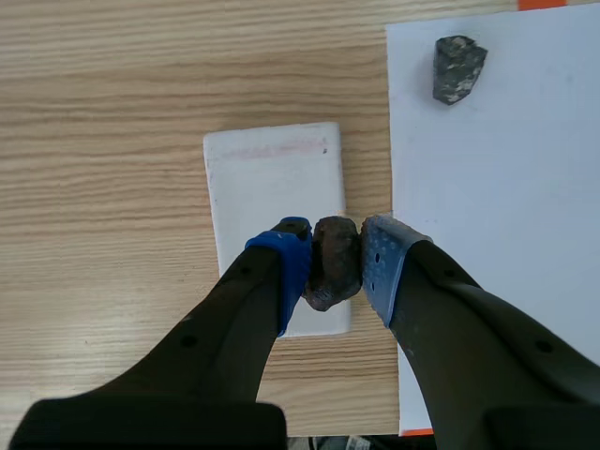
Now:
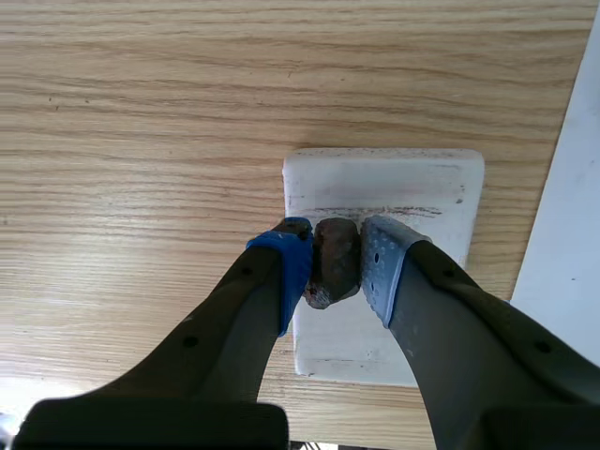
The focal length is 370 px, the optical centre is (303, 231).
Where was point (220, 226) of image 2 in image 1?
[162, 203]
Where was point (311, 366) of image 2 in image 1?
hidden
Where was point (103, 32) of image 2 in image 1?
[83, 67]
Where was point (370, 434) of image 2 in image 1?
[310, 418]
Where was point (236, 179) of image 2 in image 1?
[173, 163]
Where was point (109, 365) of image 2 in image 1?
[61, 361]
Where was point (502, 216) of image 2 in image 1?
[369, 173]
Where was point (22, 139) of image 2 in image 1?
[16, 146]
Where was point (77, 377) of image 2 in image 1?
[28, 381]
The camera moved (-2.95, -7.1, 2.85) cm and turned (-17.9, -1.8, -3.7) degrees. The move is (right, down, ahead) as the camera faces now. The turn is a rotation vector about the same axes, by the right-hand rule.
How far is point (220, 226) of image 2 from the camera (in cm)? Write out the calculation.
In image 1: (162, 203)
Lens distortion: small
Corrected for the turn = (162, 203) rotated by (17.9, 1.8, 3.7) degrees = (171, 71)
Disparity in y = 71 - 226 = -155 px
Pixels from centre = 71 - 231 = -160 px
Depth = (focal length · move down - pixels from centre · move ahead) / disparity = (370 · (-7.1) - (-160) · 2.85) / (-155) = (-2627 - (-456)) / (-155) = -2171 / (-155) = 14.0 cm
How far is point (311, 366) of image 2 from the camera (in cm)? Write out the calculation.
In image 1: hidden, so can't triangulate
Depth ≈ 15.0 cm
